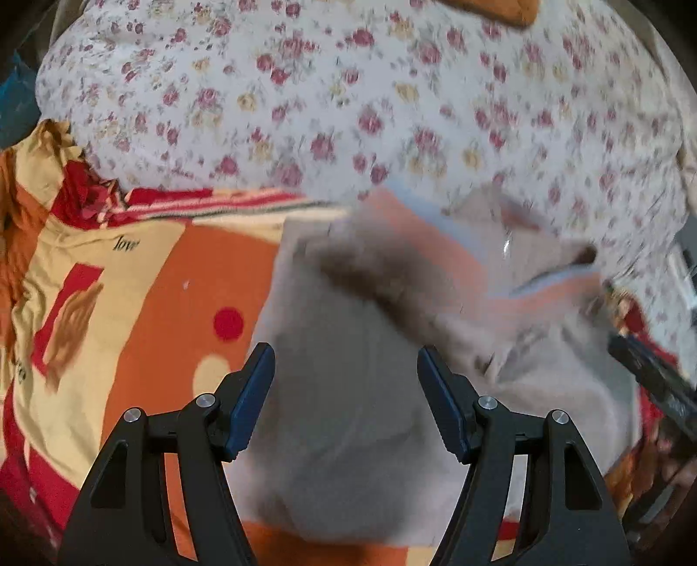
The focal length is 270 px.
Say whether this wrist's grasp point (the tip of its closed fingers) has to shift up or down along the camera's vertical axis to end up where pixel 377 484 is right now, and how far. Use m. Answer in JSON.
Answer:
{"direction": "down", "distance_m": 0.094}

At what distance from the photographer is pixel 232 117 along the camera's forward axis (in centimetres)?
24.4

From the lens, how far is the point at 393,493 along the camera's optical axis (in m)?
0.135

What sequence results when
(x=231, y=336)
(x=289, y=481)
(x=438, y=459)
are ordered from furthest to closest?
1. (x=231, y=336)
2. (x=438, y=459)
3. (x=289, y=481)

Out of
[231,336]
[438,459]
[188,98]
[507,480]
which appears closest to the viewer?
[507,480]

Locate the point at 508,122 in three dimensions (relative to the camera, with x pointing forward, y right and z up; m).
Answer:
(0.239, 0.200, 0.200)

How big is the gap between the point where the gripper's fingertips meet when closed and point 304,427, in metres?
0.064

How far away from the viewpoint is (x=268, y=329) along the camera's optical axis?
185 mm

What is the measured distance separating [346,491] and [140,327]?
211 mm

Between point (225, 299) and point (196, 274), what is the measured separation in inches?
1.76

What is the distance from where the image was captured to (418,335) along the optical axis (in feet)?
0.665

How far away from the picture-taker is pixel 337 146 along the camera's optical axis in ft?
0.856

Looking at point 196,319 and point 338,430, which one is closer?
point 338,430

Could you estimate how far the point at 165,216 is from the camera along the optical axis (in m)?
0.262

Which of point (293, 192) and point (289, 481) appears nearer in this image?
point (289, 481)

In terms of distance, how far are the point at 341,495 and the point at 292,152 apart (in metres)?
0.312

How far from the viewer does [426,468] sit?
14.6 centimetres

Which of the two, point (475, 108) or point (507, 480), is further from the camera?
point (475, 108)

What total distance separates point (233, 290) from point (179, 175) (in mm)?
188

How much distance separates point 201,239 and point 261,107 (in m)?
0.161

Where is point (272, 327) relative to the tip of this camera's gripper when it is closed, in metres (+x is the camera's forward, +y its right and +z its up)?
(0.056, -0.052, 0.004)

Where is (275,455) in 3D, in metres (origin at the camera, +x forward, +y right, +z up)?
(0.138, -0.043, -0.104)

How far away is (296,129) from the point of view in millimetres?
252

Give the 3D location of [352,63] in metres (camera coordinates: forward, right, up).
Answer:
(0.219, 0.008, 0.241)

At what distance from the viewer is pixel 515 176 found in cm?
26.2

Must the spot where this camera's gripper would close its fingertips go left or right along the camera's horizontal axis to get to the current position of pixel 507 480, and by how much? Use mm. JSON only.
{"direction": "right", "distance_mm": 40}

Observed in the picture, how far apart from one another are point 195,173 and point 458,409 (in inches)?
13.77
